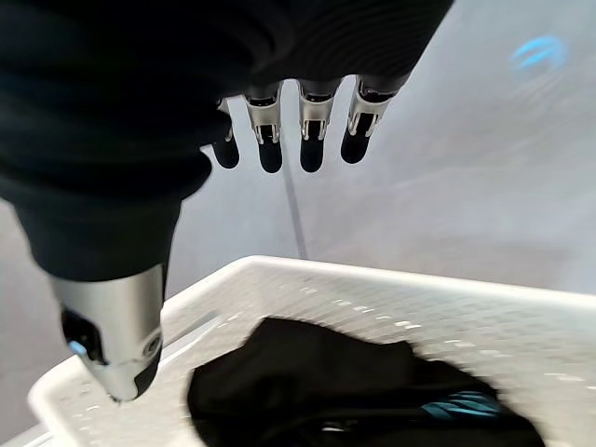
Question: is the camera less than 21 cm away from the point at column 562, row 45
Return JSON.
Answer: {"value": false}

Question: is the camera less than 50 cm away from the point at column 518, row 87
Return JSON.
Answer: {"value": true}

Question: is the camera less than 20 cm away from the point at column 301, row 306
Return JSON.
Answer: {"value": false}

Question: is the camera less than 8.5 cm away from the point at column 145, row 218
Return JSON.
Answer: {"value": true}

